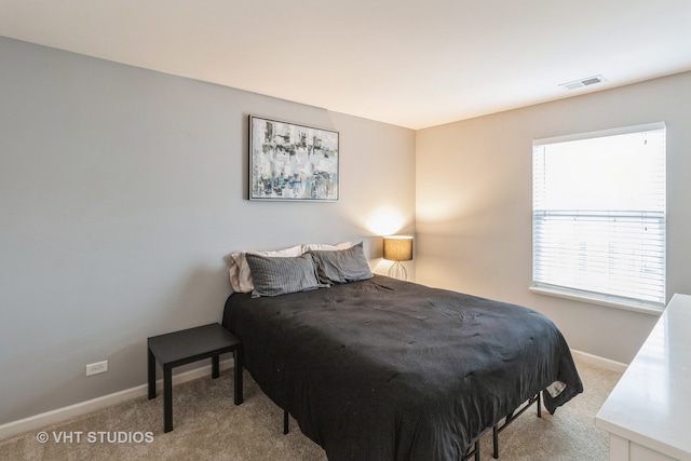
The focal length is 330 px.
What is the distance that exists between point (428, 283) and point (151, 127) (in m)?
3.56

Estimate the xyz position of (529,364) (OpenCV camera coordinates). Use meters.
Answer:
(1.03, 0.75, 1.87)

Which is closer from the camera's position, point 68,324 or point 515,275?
point 68,324

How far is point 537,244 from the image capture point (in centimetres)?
345

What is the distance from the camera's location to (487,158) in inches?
149

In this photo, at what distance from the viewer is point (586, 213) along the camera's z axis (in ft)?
10.2

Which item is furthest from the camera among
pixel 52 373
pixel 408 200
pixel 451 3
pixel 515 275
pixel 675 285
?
pixel 408 200

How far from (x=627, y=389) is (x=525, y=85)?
2667 millimetres

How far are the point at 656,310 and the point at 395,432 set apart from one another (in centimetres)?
270

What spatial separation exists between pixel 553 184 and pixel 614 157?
0.52 metres

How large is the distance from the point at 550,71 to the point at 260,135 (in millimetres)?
2444

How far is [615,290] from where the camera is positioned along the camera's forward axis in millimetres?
2947

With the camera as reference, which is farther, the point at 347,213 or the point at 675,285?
the point at 347,213

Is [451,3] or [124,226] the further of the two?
[124,226]

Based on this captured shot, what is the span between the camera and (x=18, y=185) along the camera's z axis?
6.91ft

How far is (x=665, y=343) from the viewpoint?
4.47ft

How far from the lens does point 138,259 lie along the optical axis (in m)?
2.54

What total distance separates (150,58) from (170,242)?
4.42ft

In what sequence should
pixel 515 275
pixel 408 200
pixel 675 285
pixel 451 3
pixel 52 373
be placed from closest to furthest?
pixel 451 3, pixel 52 373, pixel 675 285, pixel 515 275, pixel 408 200

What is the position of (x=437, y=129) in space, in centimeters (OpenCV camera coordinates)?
(118, -130, 427)

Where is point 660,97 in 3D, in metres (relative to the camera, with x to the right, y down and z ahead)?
(2.52, -1.06, 2.68)

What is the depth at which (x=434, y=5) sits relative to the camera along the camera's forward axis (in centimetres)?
178

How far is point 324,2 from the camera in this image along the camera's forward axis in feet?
5.74
